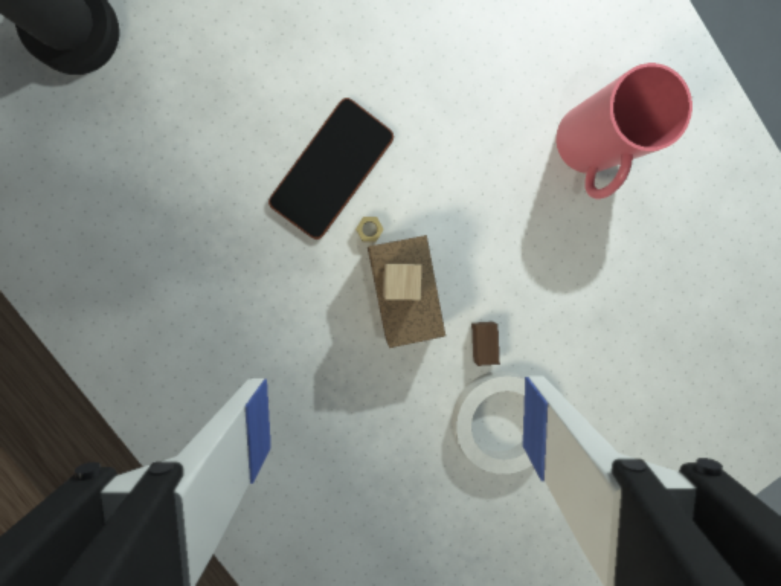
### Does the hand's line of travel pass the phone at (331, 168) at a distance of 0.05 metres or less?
No

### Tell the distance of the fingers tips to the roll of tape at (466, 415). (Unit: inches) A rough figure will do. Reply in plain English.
Right now, the roll of tape at (466, 415) is 15 inches from the gripper tips.

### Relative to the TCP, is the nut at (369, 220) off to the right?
No

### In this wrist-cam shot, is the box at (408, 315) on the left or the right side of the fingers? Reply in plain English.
From the hand's current position, the box at (408, 315) is to the right.

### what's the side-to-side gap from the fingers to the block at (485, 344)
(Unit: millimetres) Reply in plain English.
In the left-right direction, the block at (485, 344) is displaced from the claw by 98 millimetres right.

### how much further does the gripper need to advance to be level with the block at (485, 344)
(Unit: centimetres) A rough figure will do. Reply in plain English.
For the fingertips to be even with the block at (485, 344), the arm must advance 36 centimetres.

